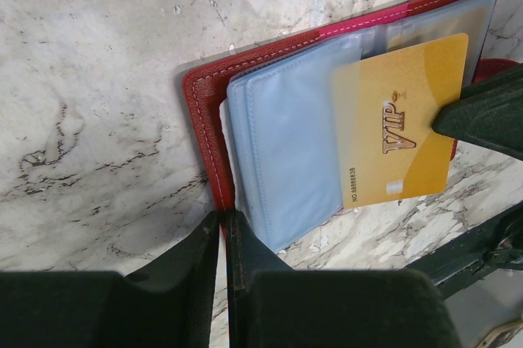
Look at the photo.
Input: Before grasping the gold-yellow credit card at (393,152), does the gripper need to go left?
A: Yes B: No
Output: B
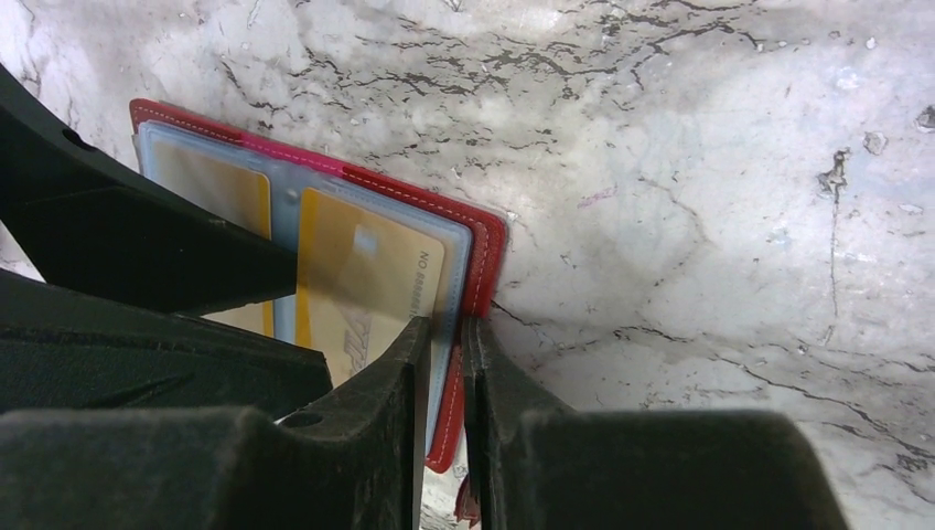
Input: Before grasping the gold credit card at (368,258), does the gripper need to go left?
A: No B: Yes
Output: B
